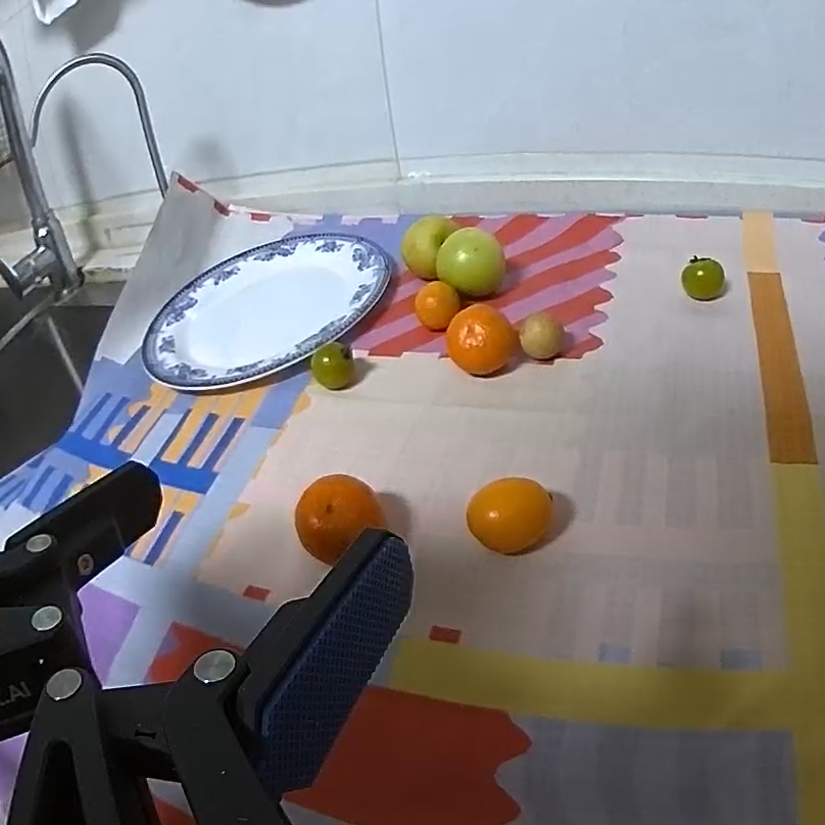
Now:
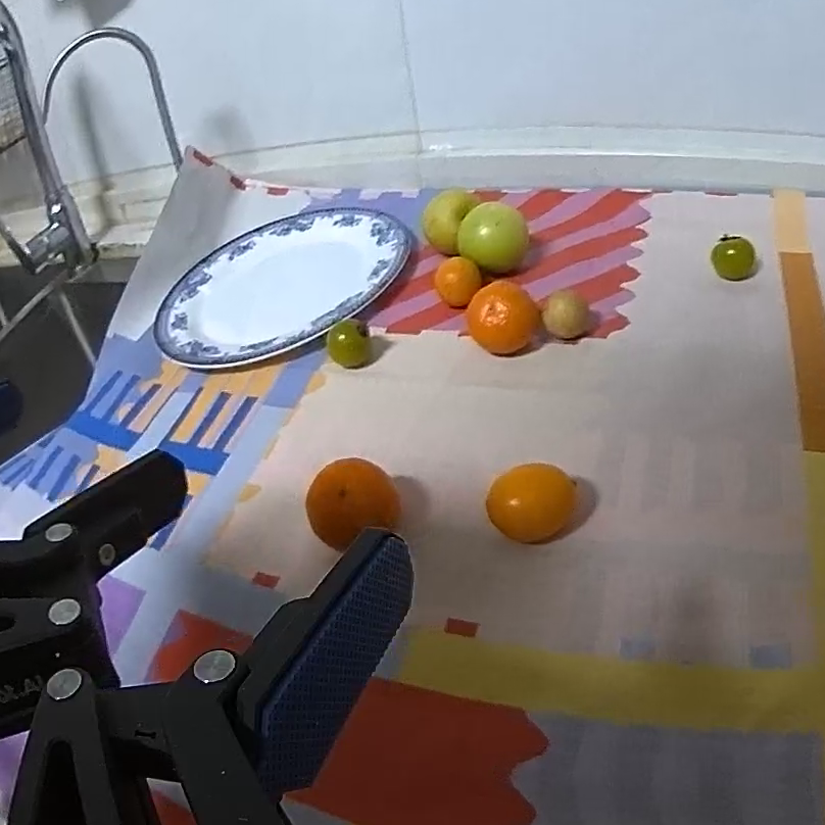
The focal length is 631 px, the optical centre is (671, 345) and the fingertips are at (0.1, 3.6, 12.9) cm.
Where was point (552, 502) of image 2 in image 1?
[530, 515]
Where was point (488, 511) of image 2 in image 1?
[469, 523]
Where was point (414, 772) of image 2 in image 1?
[404, 773]
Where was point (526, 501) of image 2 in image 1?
[505, 513]
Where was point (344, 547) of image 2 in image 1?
[336, 557]
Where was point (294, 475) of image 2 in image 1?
[282, 492]
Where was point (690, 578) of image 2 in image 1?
[664, 586]
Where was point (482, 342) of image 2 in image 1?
[461, 364]
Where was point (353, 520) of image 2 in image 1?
[340, 534]
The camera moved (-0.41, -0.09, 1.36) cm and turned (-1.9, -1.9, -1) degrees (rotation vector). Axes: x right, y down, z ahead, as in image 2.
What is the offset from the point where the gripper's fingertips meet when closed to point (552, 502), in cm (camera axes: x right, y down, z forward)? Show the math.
In image 1: (530, 515)
Lens distortion: too large to triangulate
Depth by eye ≈ 24.6 cm
Right of the camera ≈ -4.8 cm
Down from the camera ≈ 6.3 cm
Offset = (right, down, depth) - fingertips = (-4.8, 6.3, 24.6) - (0.1, 3.6, 12.9) = (-4.9, 2.7, 11.7) cm
Between the fingers? no
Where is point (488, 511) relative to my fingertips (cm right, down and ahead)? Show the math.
In image 1: (469, 523)
Lens distortion: too large to triangulate
Depth by eye ≈ 24.9 cm
Right of the camera ≈ -7.6 cm
Down from the camera ≈ 6.9 cm
Offset = (right, down, depth) - fingertips = (-7.6, 6.9, 24.9) - (0.1, 3.6, 12.9) = (-7.7, 3.3, 12.0) cm
Between the fingers? no
